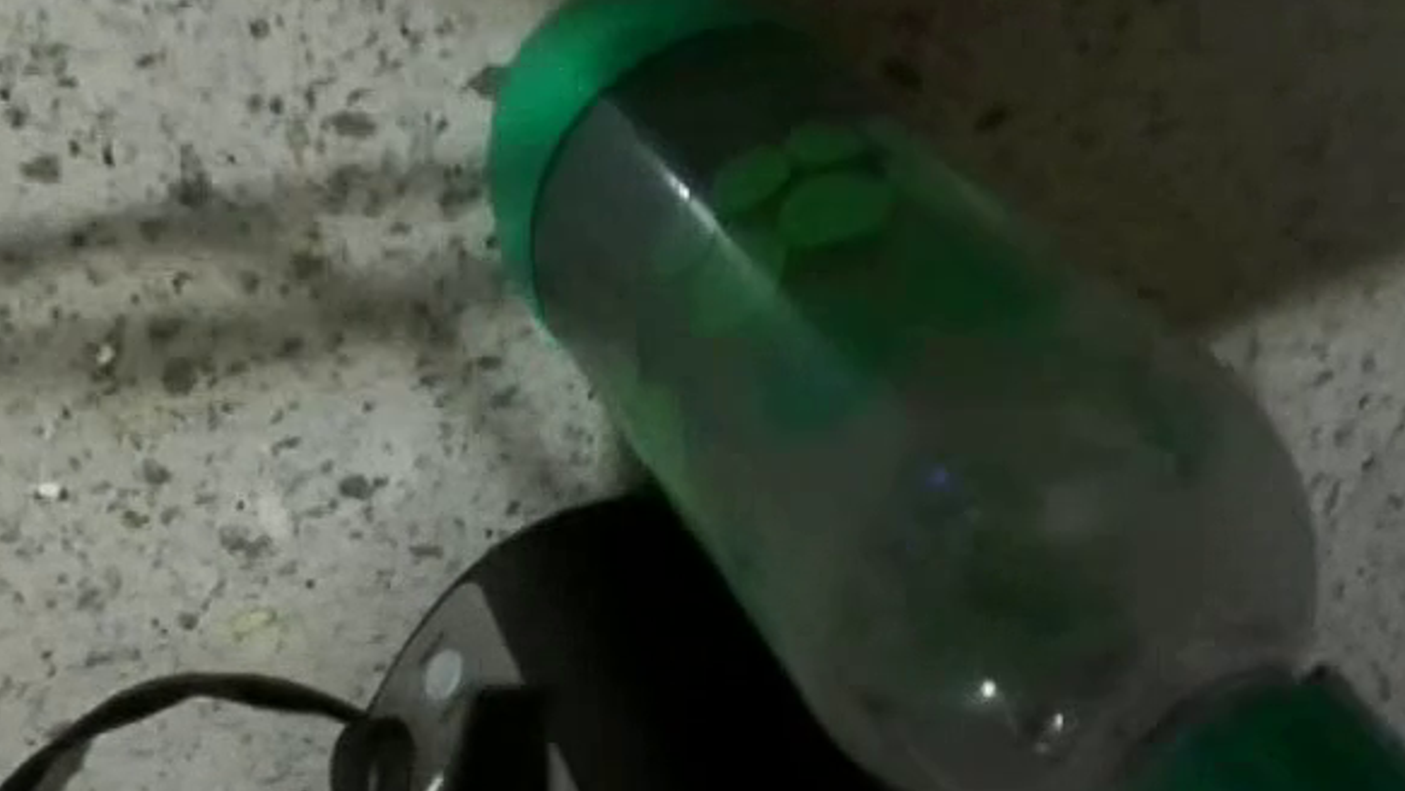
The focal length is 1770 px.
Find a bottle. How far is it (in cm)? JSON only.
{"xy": [979, 481], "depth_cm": 24.7}
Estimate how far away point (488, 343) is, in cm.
42.5
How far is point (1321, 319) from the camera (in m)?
0.537
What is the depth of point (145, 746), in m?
0.458
